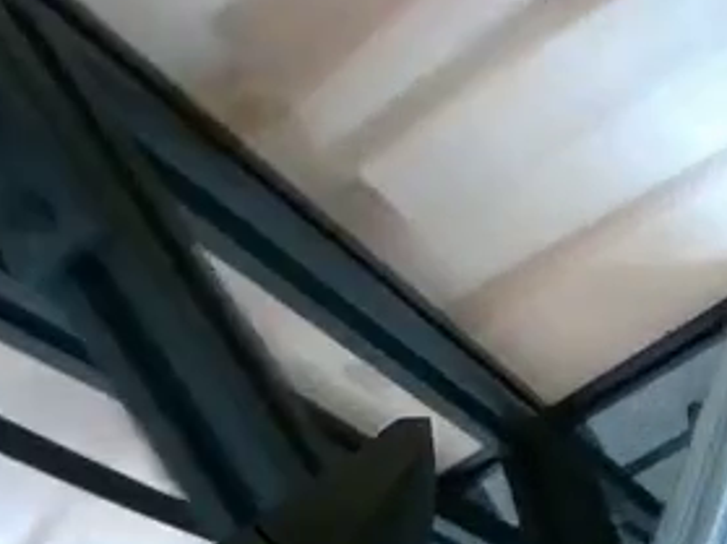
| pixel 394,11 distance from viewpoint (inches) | 7.8 |
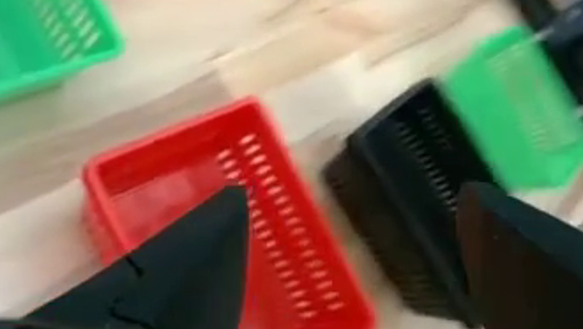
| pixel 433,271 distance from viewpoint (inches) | 15.4 |
